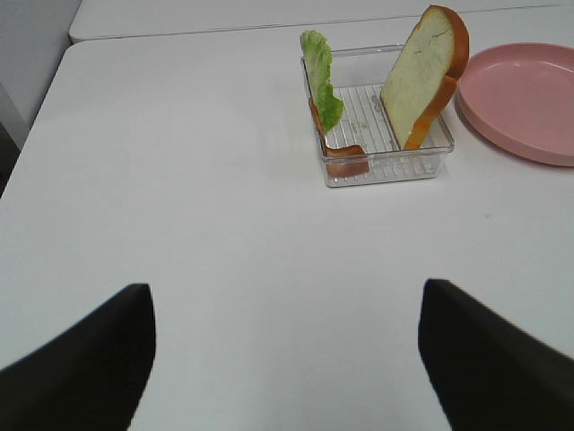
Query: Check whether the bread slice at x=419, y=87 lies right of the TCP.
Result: Yes
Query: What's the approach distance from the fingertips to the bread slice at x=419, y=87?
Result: Approx. 37.5 centimeters
